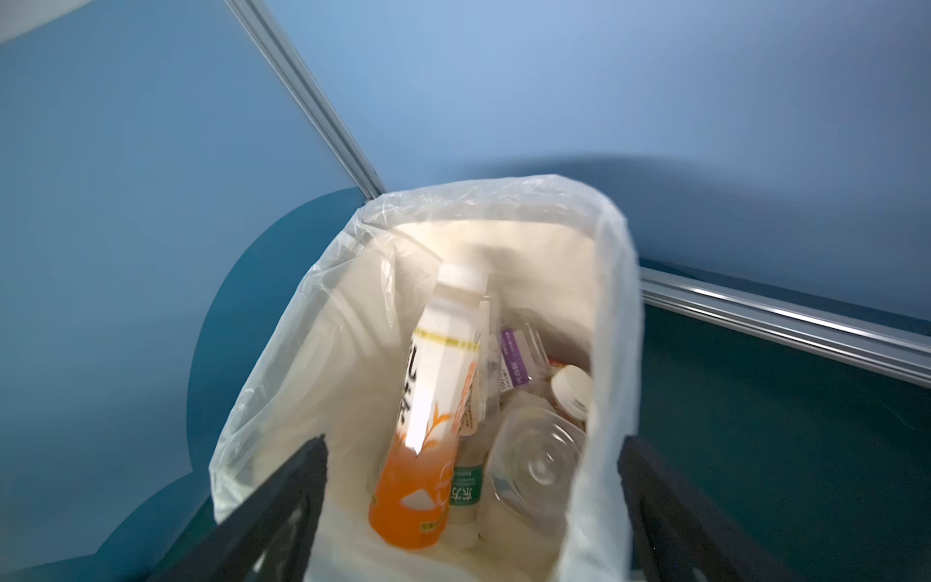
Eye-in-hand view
[request] the fingertips are the origin. camera axes are x right, y forward, z up. where is the orange-and-white bottle, in meters?
[reply] (-0.041, 0.141, -0.106)
